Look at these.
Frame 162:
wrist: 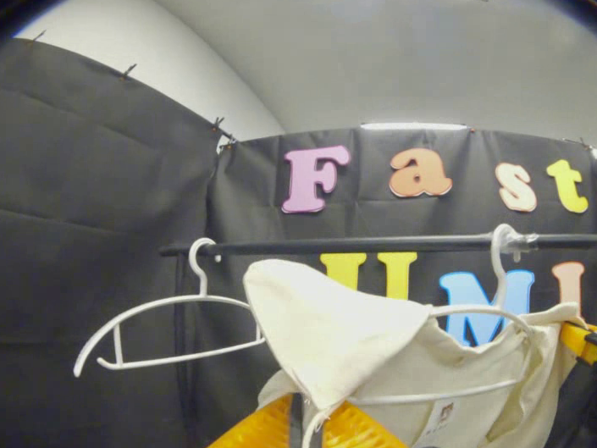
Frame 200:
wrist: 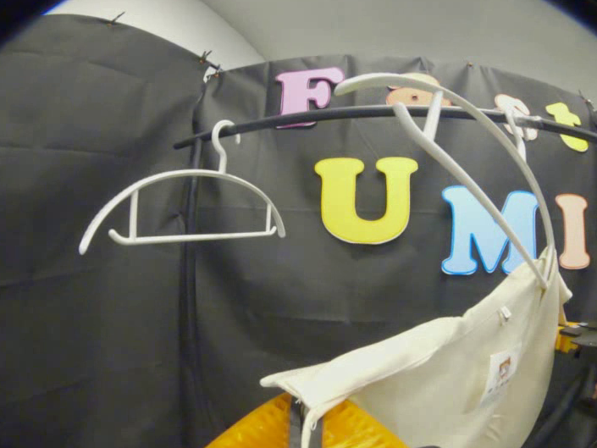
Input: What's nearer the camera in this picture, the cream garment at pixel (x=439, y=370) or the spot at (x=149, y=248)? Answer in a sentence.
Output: The cream garment at pixel (x=439, y=370) sits closer.
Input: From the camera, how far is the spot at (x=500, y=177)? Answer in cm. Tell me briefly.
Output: 67.5 centimetres or so.
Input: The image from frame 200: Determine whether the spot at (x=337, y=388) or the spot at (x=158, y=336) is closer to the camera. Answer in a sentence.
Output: The spot at (x=337, y=388) sits closer.
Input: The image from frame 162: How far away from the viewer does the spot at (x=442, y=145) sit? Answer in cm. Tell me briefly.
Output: Estimated at 95.4 centimetres.
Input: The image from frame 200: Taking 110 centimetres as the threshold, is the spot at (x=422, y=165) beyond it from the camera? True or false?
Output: false
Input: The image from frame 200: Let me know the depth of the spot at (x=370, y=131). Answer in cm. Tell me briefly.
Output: Around 82.5 centimetres.
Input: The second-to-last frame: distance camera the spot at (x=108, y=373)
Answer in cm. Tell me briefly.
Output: Close to 56.2 centimetres.
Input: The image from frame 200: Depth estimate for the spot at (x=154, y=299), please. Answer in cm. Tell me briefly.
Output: Looks like 77.3 centimetres.
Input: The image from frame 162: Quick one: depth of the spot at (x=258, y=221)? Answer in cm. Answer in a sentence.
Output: Its depth is about 107.1 centimetres.
